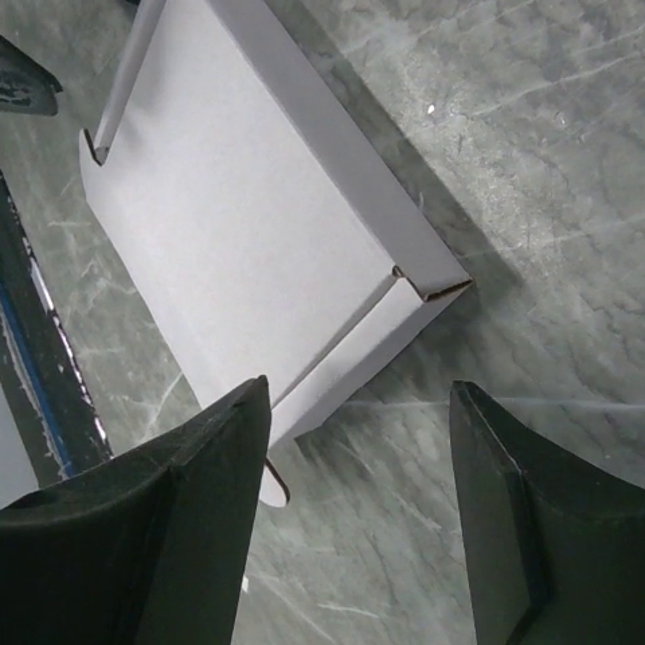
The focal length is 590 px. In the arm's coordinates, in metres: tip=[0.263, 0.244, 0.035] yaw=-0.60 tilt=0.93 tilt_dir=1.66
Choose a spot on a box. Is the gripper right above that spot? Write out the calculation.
Box: pixel (294, 269)
Where the gripper would land: (422, 370)
Gap right in the image: about -0.024 m
Gap up in the image: about 0.030 m
Image right, in the arm's axes = (cos(yaw), sin(yaw)) = (cos(-0.60), sin(-0.60)) = (0.825, -0.565)
Image up, in the arm's axes = (-sin(yaw), cos(yaw)) = (0.565, 0.825)
Move = gap right * image right + gap up * image up = -0.024 * (0.825, -0.565) + 0.030 * (0.565, 0.825) = (-0.003, 0.038) m
New position = tip + move = (0.263, 0.244) + (-0.003, 0.038) = (0.260, 0.282) m
Distance to move = sqrt((-0.003)^2 + 0.038^2) = 0.038 m
Lined up (within 0.02 m)? 0.038 >= 0.02, so no
